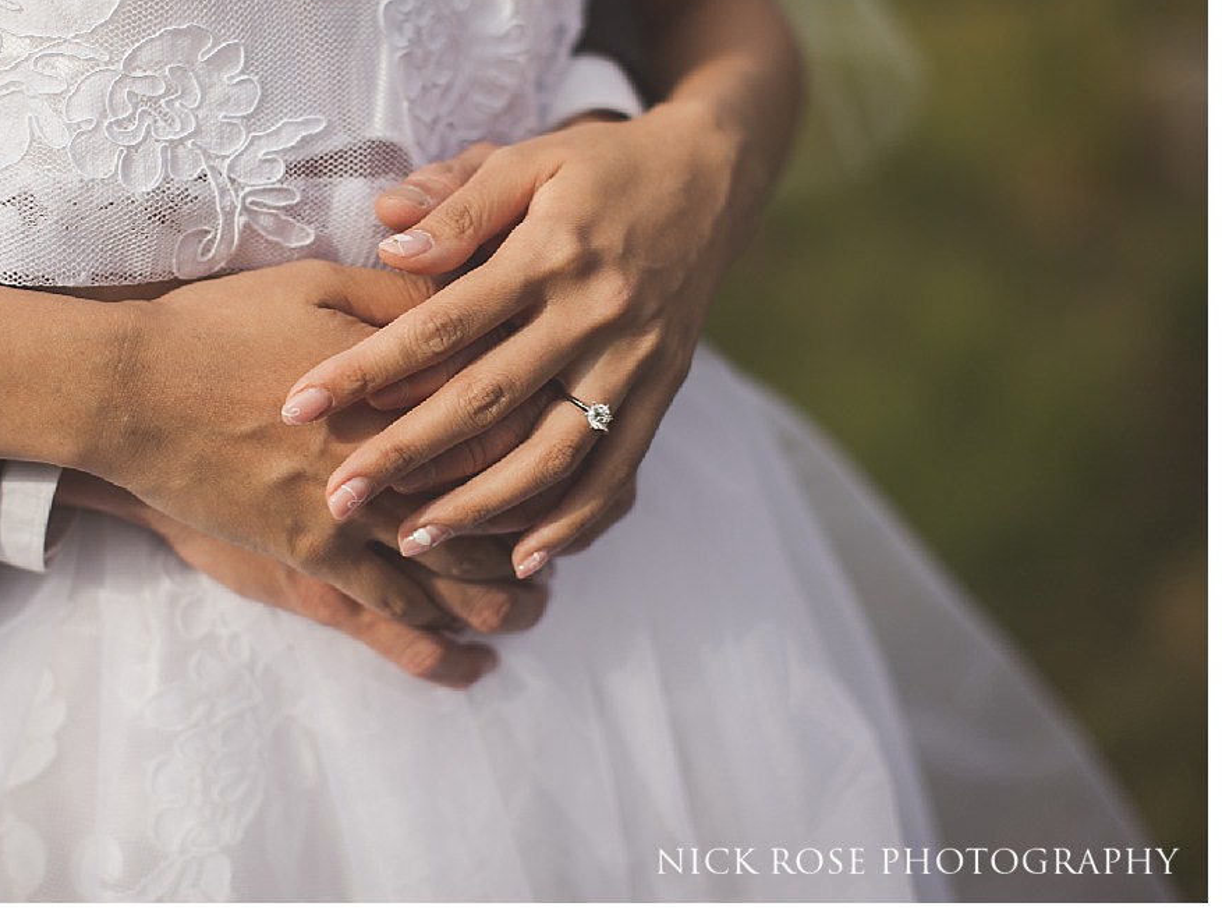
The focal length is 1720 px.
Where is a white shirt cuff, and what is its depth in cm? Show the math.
Pixel: (21, 516)
Edges: (10, 565), (35, 464)
Size in the image = sqrt((35 - 10)**2 + (565 - 464)**2) = 104 px
Real size ~ 3.7 cm
Depth = focal length * real size / size in the image = 1720 * 3.7 / 104 = 61.2 cm
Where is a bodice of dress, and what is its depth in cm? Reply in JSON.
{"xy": [160, 16], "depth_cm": 58.8}
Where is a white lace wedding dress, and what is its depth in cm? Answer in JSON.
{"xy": [241, 149], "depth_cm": 60.2}
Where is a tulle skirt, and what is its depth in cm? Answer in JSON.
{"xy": [381, 772], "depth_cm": 63.8}
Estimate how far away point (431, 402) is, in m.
0.596
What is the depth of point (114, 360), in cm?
57.4
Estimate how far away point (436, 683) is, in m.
0.657
